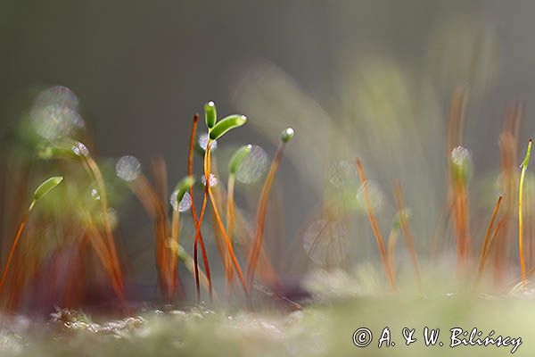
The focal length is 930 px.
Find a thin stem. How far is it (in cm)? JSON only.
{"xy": [194, 214], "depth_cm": 6.9}
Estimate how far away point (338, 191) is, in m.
0.081
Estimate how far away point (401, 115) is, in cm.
8.8
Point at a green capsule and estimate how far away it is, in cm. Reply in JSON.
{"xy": [226, 126], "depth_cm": 6.4}
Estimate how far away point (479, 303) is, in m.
0.061
